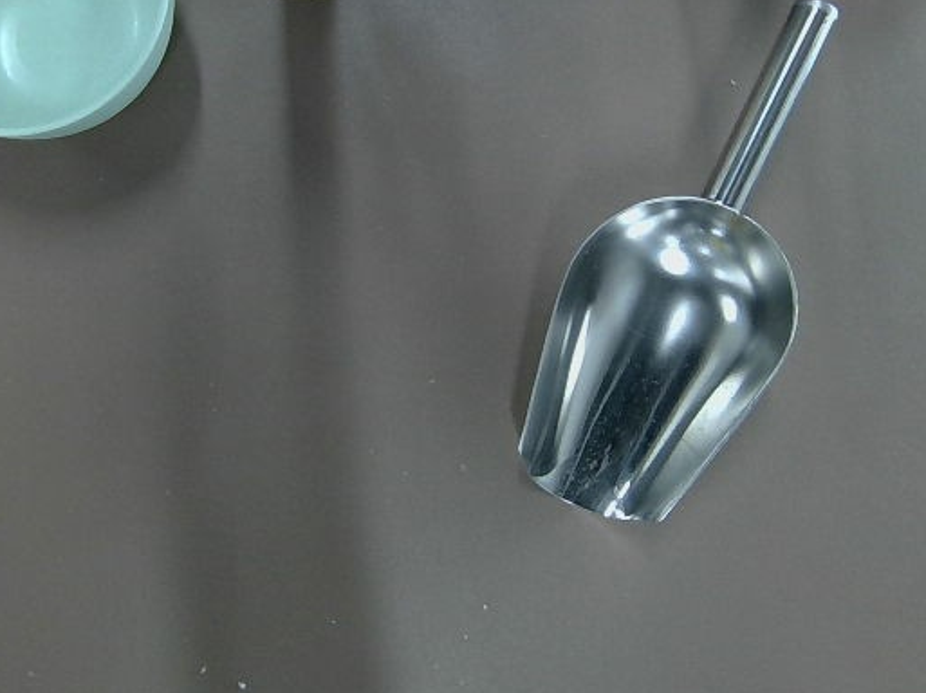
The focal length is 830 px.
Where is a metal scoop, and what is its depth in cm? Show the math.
Pixel: (665, 372)
Edge pixels: (624, 209), (797, 310)
Apparent size = √((797 − 624)² + (310 − 209)²) = 200 px
Actual size ≈ 8.4 cm
Distance = focal length × actual size / apparent size = 830 × 8.4 / 200 = 34.9 cm
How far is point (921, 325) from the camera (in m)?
0.389
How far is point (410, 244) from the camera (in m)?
0.405
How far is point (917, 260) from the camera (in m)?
0.392
